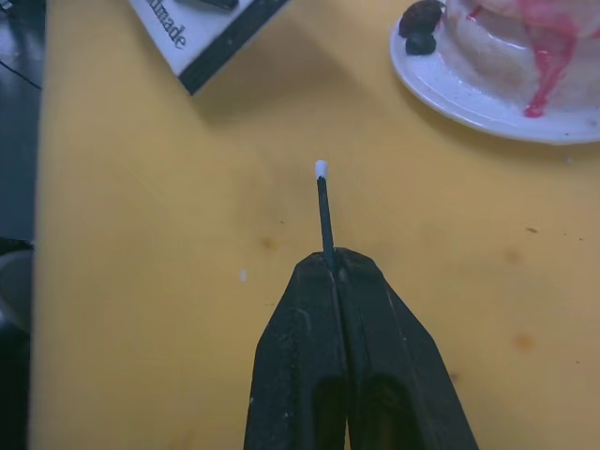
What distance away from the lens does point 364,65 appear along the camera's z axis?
186mm

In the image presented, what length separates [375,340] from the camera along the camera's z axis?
6.3 centimetres

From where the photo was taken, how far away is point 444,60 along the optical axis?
0.529ft

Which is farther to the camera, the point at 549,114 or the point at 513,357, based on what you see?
the point at 549,114

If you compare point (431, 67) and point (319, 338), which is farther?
point (431, 67)

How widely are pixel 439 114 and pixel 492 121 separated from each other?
0.026 metres

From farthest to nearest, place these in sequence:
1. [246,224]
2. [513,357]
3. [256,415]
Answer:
[246,224] → [513,357] → [256,415]

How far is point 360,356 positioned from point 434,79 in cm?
13.8

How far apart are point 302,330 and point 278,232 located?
0.070m

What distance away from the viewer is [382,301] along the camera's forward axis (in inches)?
2.79

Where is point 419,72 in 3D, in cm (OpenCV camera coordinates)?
(5.4, -6.7, 16.3)

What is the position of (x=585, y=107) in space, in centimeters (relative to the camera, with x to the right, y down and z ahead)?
(11.3, -4.5, 14.2)

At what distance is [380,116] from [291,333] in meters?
0.128

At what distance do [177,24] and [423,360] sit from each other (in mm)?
162

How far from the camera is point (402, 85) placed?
17.8cm

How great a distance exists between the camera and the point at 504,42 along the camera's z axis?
0.138 meters

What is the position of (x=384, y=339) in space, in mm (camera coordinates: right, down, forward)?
(15, 20, 63)

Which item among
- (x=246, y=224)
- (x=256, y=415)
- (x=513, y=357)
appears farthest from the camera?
(x=246, y=224)

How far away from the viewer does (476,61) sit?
14.9 centimetres

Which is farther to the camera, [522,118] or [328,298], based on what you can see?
[522,118]

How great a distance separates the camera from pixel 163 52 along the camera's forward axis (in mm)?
159

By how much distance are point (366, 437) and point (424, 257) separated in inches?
2.86

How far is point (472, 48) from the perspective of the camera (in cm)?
14.7
